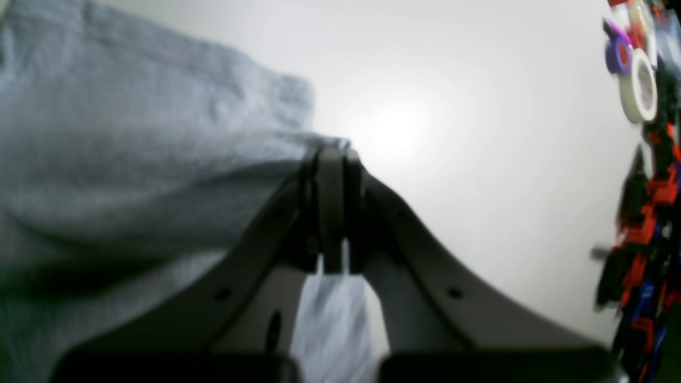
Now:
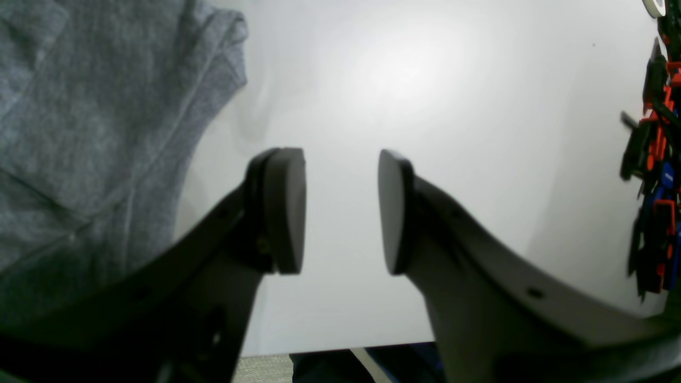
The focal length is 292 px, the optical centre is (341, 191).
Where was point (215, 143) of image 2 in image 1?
out of view
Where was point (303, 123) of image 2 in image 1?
out of view
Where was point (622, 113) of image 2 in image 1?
[594, 248]
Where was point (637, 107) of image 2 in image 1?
[609, 232]
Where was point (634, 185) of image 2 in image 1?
[608, 314]
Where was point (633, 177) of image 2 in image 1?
[608, 305]
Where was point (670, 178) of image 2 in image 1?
[649, 296]
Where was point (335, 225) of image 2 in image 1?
out of view
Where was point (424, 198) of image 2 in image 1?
on the gripper
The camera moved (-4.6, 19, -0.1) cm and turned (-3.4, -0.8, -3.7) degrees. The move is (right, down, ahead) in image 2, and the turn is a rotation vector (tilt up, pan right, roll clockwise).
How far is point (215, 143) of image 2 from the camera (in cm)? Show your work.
Same point in image 1: out of view, so can't triangulate
Depth by eye ≈ 17.8 cm
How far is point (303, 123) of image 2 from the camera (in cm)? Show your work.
Same point in image 1: out of view, so can't triangulate
Depth by eye ≈ 20.4 cm
